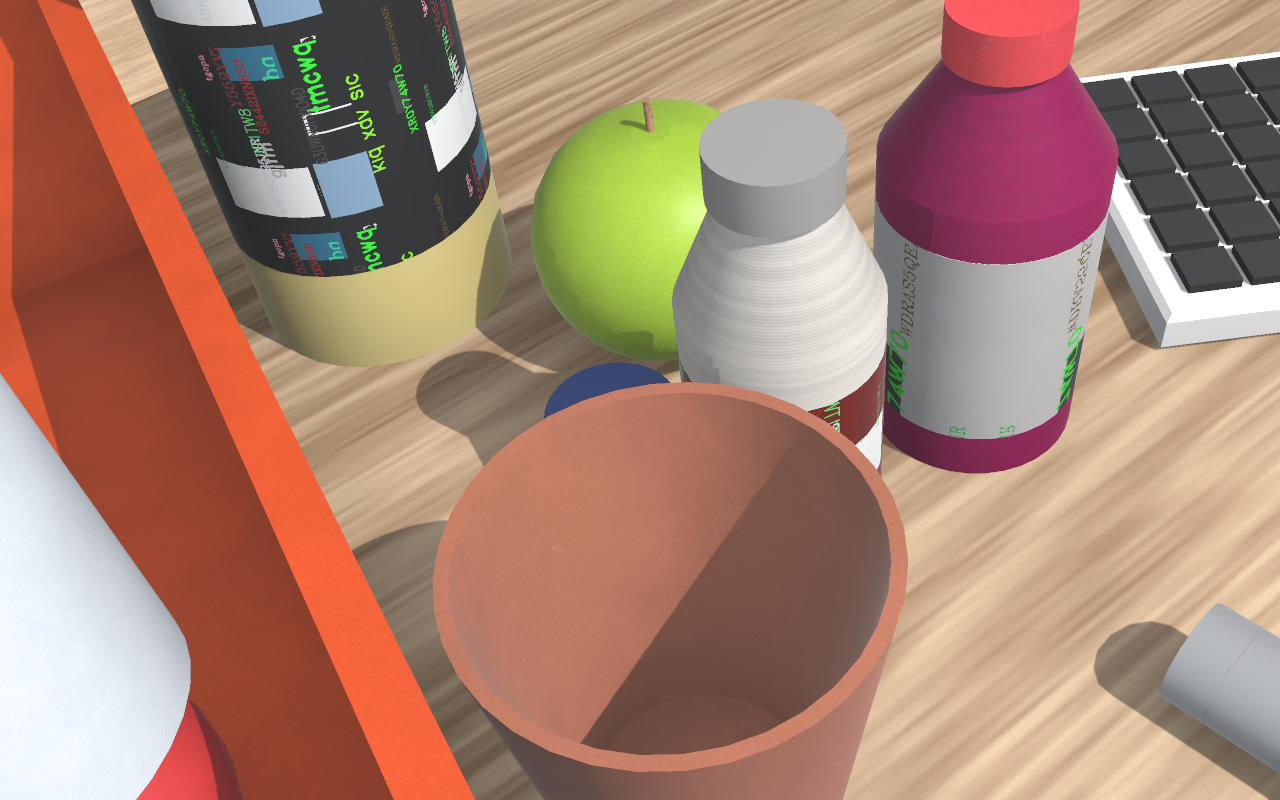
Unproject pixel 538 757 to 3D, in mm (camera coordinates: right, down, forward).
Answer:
(-17, 61, 223)

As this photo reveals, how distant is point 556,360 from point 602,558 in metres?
0.143

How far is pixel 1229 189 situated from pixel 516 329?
23.7 centimetres

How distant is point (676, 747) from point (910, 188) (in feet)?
0.488

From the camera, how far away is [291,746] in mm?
334

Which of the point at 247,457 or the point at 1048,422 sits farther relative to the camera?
the point at 1048,422

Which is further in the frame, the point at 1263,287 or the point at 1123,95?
the point at 1123,95

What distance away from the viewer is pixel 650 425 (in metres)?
0.273

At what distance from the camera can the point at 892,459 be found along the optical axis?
15.01 inches

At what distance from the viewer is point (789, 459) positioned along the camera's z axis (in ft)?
0.877

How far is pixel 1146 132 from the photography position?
0.446m

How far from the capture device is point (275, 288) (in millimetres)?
418

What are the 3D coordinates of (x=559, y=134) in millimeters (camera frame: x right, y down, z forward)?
(-32, -105, 512)

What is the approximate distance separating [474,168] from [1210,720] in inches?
10.29

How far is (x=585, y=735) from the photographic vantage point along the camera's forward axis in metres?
0.311

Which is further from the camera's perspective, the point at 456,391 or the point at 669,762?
the point at 456,391

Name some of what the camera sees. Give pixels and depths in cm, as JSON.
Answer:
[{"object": "cup", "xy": [675, 597], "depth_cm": 30.7}]

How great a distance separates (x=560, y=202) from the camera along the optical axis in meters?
0.379
